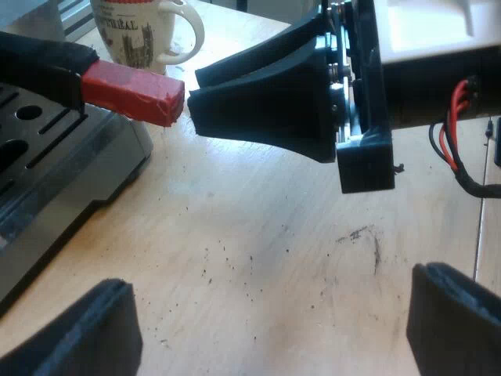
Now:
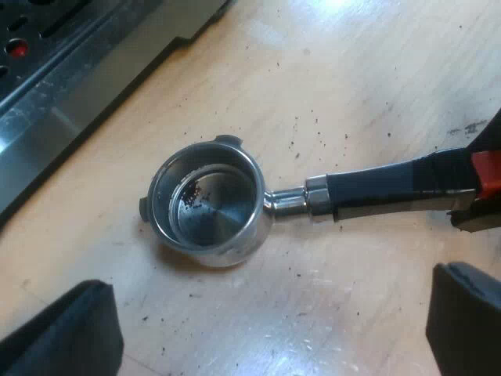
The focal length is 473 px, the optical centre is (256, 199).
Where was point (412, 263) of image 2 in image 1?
[322, 359]
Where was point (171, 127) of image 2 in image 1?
[95, 275]
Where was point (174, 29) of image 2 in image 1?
[90, 194]
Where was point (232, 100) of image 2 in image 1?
[148, 244]
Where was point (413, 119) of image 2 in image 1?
[306, 235]
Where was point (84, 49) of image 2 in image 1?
[8, 222]
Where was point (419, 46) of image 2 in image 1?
[303, 177]
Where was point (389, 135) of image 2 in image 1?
[287, 251]
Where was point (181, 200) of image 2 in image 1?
hidden
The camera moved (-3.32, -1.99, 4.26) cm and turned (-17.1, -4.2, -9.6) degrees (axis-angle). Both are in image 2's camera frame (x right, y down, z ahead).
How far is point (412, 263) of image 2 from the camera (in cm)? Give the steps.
Match in image 1: (322, 359)
Lens distortion: small
Corrected for the turn = (322, 359) rotated by (17.1, 4.2, 9.6) degrees = (338, 225)
Disparity in x = 338 − 412 = -74 px
Pixels from centre = 338 − 256 = 82 px
Depth = (focal length × move right − pixels from centre × move ahead) / disparity = (473 × (-3.32) − 82 × 4.26) / (-74) = (-1570.36 − 349.32) / (-74) = -1919.68 / (-74) = 25.9 cm
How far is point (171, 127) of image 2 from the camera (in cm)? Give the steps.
Match in image 1: (95, 275)
Lens distortion: small
Corrected for the turn = (95, 275) rotated by (17.1, 4.2, 9.6) degrees = (134, 109)
Disparity in x = 134 − 171 = -37 px
Pixels from centre = 134 − 256 = -122 px
Depth = (focal length × move right − pixels from centre × move ahead) / disparity = (473 × (-3.32) − (-122) × 4.26) / (-37) = (-1570.36 − (-519.72)) / (-37) = -1050.64 / (-37) = 28.4 cm
